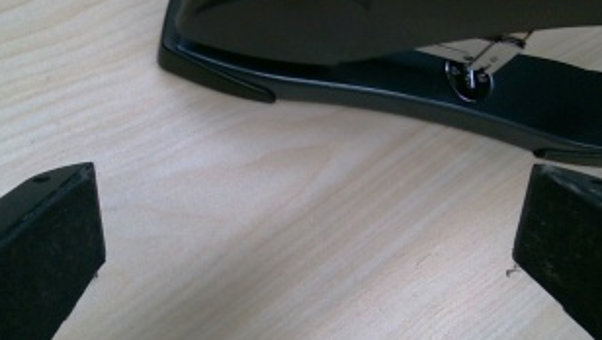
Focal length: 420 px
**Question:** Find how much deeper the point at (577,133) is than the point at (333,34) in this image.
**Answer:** 52 mm.

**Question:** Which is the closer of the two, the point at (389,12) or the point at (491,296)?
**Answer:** The point at (389,12).

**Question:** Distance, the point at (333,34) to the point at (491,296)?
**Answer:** 123 mm.

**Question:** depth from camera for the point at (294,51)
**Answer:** 162 mm.

